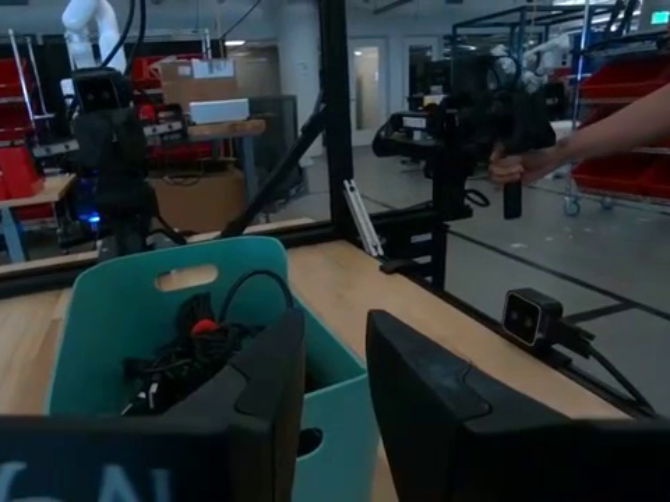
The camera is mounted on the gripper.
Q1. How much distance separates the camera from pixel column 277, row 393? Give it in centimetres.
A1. 6.4 centimetres

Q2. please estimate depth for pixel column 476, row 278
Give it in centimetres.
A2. 277.6 centimetres

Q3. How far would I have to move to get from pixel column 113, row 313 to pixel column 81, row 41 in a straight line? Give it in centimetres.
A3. 213.0 centimetres

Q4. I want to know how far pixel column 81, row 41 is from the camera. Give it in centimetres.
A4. 199.7 centimetres

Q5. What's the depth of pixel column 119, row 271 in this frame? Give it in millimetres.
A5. 410 millimetres

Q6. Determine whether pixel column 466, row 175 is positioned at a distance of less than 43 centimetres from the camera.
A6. no

